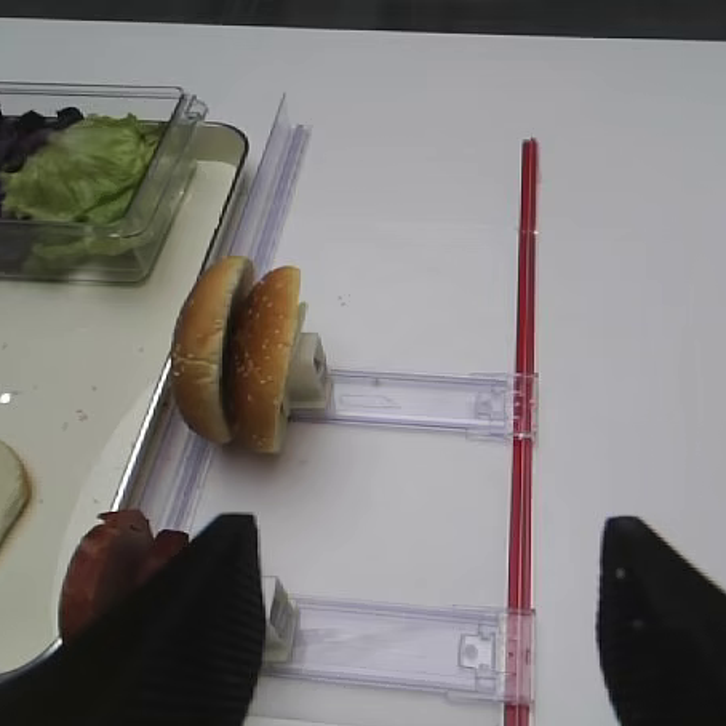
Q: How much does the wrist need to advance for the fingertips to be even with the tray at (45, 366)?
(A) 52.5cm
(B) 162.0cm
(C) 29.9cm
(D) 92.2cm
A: C
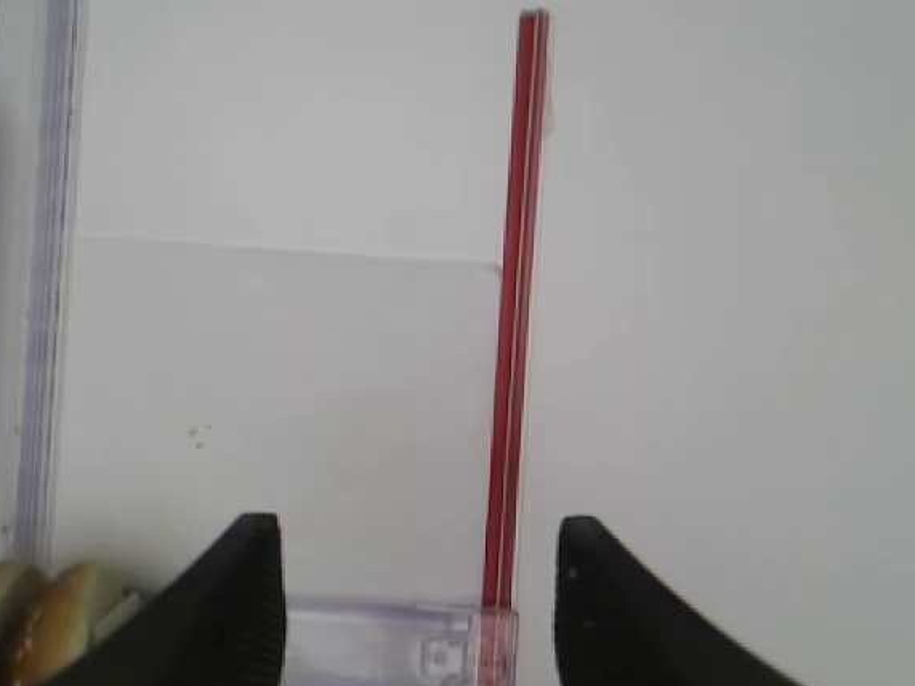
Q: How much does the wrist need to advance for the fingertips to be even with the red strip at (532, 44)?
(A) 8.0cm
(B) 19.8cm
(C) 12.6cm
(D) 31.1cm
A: B
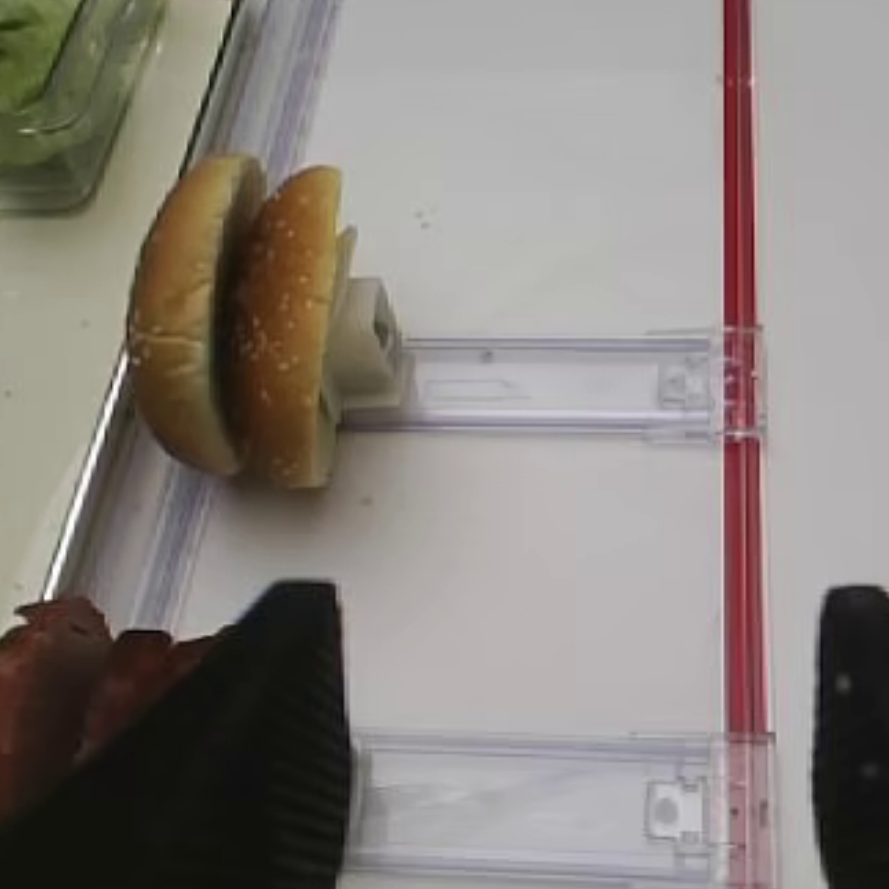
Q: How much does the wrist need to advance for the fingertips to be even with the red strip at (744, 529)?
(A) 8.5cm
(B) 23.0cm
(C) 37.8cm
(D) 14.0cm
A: B
